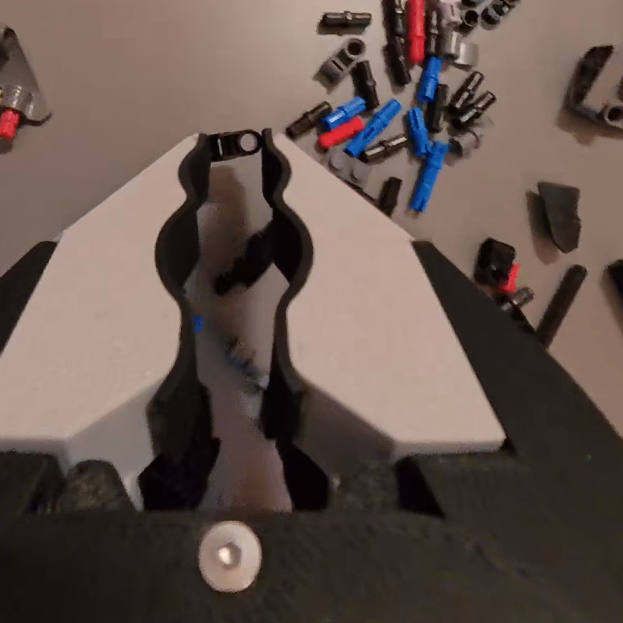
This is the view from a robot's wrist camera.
Taking depth into account, what's the distance between the small black connector @ x=234, y=145 and point x=252, y=243? Answer in centimetres. Round it.
Just about 3 centimetres.
Taking depth into account, what's the distance between point x=493, y=178 and the small grey sub-assembly @ x=6, y=82? Answer in centimetres. Round it.
Just about 16 centimetres.
Taking depth into account, what's the distance between point x=360, y=51 and point x=618, y=557? Answer in centimetres. Round it.
Just about 15 centimetres.
Taking depth into account, what's the distance between point x=501, y=196 and point x=127, y=331? Answer in centimetres. Round it.
Just about 15 centimetres.
Distance of the small grey sub-assembly @ x=6, y=82 from camera < 20 centimetres?
Yes.
Which one is closer to the lens, point x=493, y=178 or point x=252, y=243, in this image?
Point x=252, y=243 is in front.
